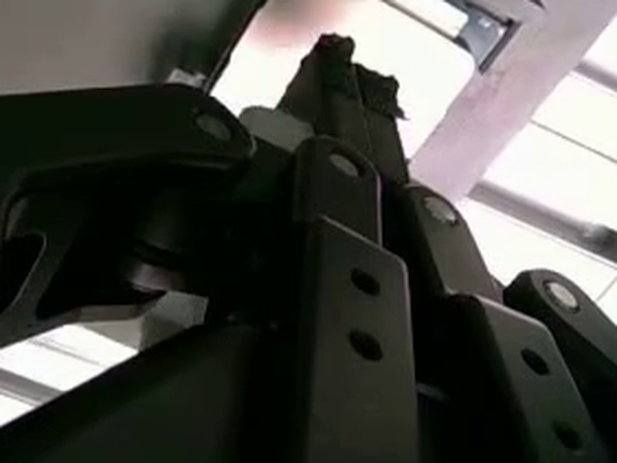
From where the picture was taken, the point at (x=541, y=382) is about 4 in away.
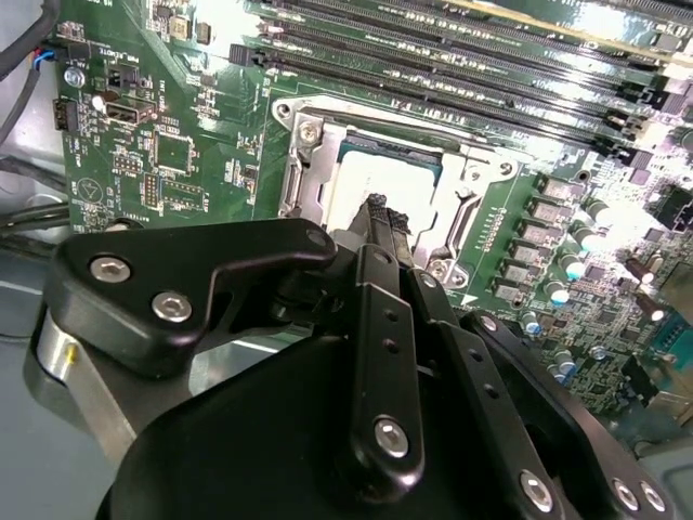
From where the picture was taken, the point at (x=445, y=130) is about 7 in away.
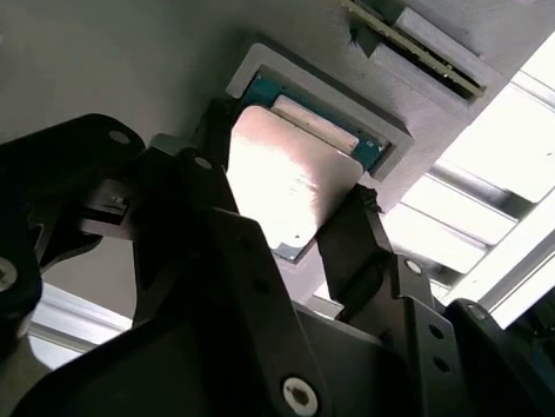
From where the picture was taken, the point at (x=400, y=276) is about 5 in away.
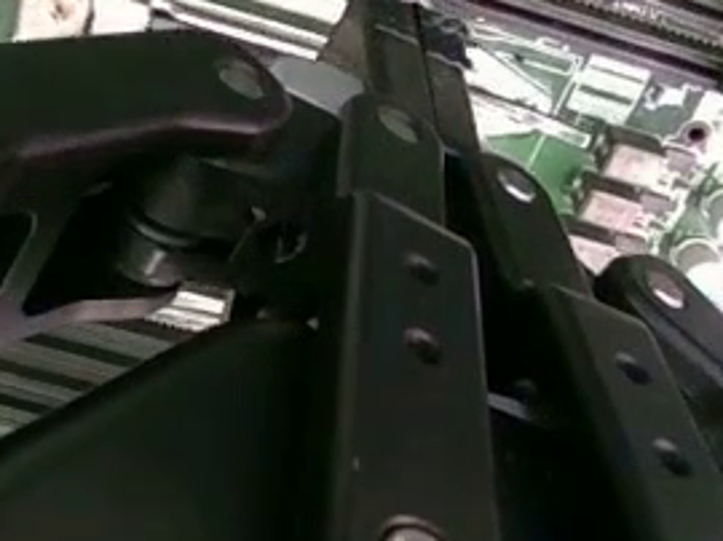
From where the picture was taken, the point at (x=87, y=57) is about 4 in away.
